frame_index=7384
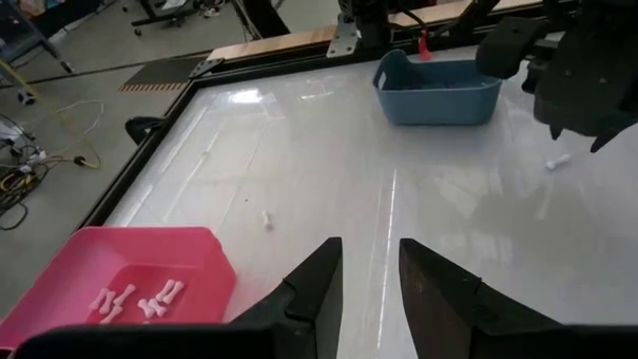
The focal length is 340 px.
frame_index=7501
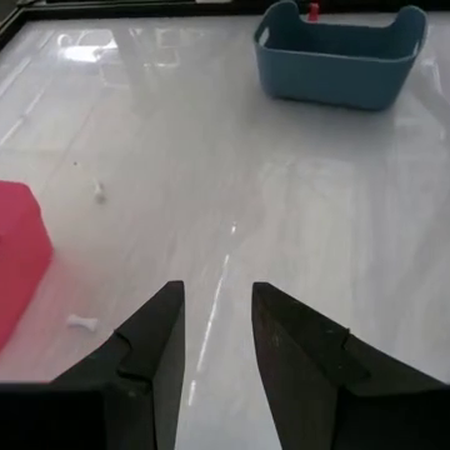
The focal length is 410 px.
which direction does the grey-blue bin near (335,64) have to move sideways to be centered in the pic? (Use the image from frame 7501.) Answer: Left
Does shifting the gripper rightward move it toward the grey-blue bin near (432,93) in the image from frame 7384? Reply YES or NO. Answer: YES
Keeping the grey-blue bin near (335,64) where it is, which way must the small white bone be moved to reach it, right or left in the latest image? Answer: Right
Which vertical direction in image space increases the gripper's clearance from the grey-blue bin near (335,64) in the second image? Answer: Down
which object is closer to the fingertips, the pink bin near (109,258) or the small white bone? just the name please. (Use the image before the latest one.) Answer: The small white bone
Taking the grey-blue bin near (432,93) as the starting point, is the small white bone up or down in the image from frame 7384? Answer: Down
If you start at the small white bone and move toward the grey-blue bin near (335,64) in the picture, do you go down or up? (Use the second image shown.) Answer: Up
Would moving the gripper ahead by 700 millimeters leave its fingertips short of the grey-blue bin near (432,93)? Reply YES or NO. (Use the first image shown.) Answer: NO
